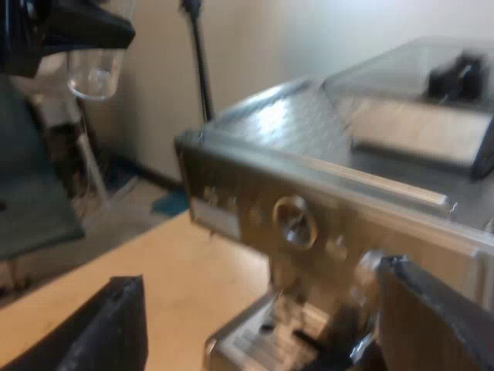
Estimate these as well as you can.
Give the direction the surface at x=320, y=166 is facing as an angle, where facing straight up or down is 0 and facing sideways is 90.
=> Approximately 1 deg
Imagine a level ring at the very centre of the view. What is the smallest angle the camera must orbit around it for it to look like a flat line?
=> Approximately 26 deg
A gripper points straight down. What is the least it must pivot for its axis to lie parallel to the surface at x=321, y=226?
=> Approximately 3 deg
